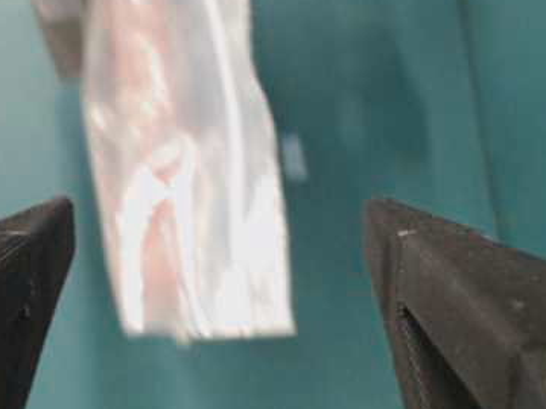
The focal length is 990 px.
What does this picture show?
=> A clear plastic bag with something pinkish inside is seen against a teal surface, with dark gripper fingers at the left and right edges.
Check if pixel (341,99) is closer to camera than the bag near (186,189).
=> No.
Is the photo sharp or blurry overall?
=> Rather blurry
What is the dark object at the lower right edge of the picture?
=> A gripper finger
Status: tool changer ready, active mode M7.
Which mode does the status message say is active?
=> The active mode is M7.
